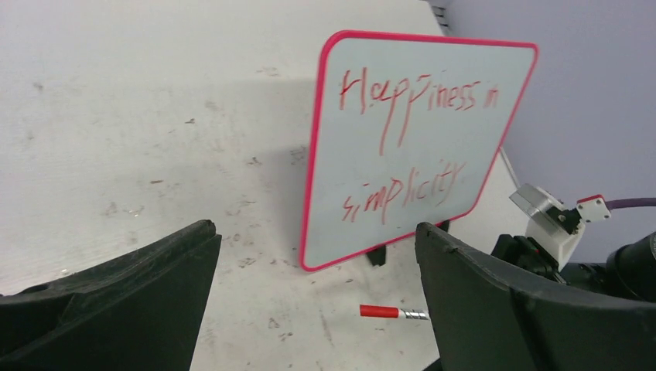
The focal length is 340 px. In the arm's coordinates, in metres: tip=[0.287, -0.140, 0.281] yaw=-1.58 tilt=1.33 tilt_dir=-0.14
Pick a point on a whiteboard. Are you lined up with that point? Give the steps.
Whiteboard: pixel (418, 97)
Spot straight below the gripper: (200, 290)
Gap right in the image ≈ 0.164 m
Gap up in the image ≈ 0.198 m
Image right, in the arm's axes = (cos(yaw), sin(yaw)) = (cos(-1.58), sin(-1.58)) = (-0.009, -1.000)
Image up, in the arm's axes = (-sin(yaw), cos(yaw)) = (1.000, -0.009)
Move = gap right * image right + gap up * image up = 0.164 * (-0.009, -1.000) + 0.198 * (1.000, -0.009) = (0.197, -0.166) m
Goal = tip + move = (0.287, -0.140) + (0.197, -0.166) = (0.484, -0.306) m
Distance to move = sqrt(0.197^2 + (-0.166)^2) = 0.258 m
Lined up (within 0.02 m)? 0.258 >= 0.02, so no
